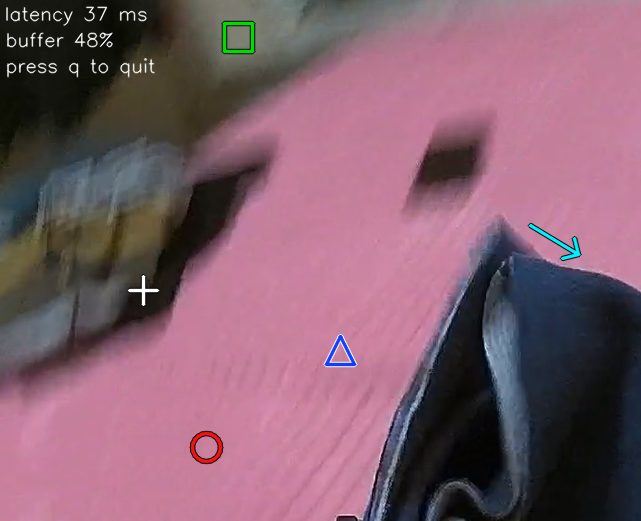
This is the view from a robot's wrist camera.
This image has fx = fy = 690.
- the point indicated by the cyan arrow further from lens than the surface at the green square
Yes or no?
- no
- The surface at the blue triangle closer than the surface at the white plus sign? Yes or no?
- yes
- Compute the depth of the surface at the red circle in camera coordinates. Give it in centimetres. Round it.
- approx. 51 cm
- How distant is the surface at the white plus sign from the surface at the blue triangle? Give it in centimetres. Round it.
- approx. 28 cm
